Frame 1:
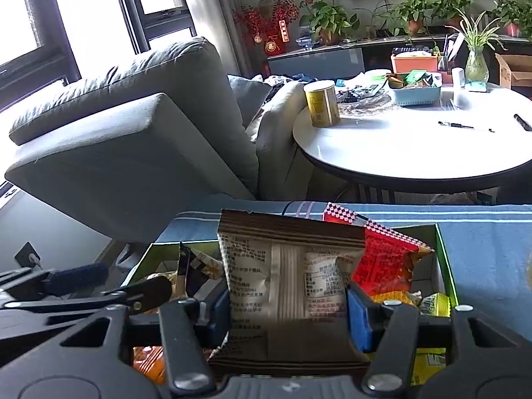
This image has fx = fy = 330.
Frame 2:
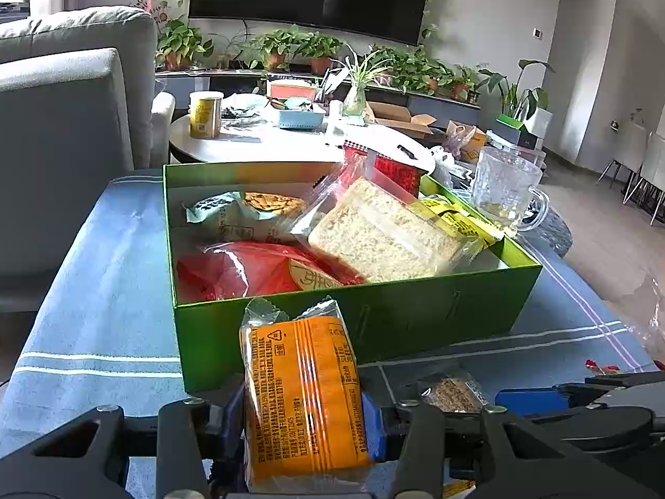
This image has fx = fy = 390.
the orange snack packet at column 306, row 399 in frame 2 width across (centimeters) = 3.8
